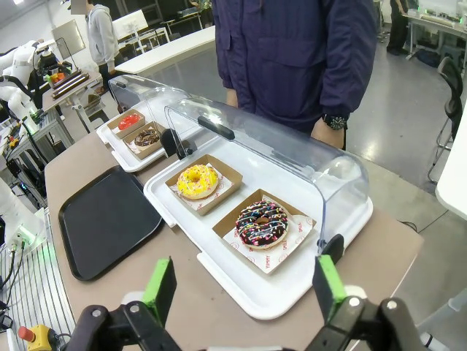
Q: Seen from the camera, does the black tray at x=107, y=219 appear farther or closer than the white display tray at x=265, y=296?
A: Farther.
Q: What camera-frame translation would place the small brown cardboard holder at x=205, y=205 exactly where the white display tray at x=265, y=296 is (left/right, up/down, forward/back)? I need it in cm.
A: Right by 10.6 centimetres, down by 13.3 centimetres, back by 15.1 centimetres.
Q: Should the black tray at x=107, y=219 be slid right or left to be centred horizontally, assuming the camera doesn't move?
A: Right.
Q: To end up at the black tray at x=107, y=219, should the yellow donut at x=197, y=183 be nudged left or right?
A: Left.
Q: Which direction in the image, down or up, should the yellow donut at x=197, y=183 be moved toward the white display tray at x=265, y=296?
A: Down.
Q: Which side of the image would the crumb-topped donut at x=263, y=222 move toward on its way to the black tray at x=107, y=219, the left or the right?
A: Left.
